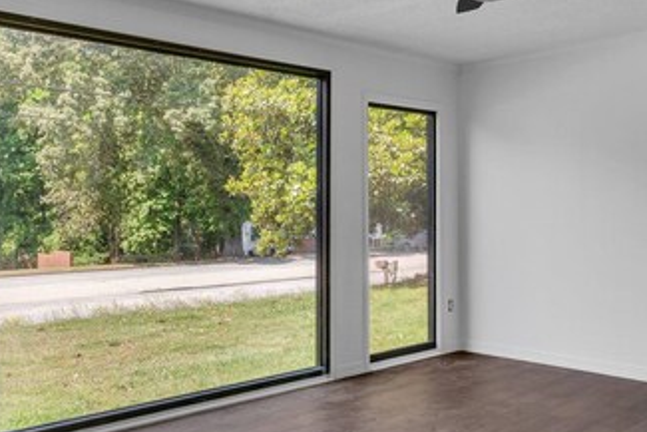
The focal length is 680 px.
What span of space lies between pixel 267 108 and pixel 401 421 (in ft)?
8.00

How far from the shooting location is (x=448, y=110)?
6492mm

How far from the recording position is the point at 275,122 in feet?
17.0

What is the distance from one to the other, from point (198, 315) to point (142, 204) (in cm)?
90

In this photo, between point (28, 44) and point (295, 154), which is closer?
point (28, 44)

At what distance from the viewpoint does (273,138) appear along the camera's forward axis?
518 centimetres

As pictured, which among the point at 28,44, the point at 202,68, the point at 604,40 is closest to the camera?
the point at 28,44

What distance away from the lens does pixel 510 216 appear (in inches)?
245

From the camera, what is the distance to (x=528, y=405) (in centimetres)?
469

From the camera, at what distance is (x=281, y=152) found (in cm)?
523

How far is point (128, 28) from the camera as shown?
422cm

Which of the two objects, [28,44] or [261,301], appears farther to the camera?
[261,301]

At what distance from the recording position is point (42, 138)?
12.9 feet

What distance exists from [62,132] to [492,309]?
4.10 meters

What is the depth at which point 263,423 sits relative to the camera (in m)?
4.26

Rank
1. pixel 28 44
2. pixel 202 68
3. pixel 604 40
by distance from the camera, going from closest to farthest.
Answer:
pixel 28 44 → pixel 202 68 → pixel 604 40

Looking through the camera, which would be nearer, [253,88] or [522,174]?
[253,88]

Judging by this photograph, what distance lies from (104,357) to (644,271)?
407cm

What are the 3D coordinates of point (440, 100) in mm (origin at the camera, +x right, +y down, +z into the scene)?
(1072, -1054, 6406)

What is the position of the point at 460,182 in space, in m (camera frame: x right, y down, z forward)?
(1.29, -0.31, 6.56)

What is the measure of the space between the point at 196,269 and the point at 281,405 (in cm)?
111

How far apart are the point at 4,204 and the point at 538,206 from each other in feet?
14.1

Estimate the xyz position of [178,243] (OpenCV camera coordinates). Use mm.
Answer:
(-986, 191, 4581)
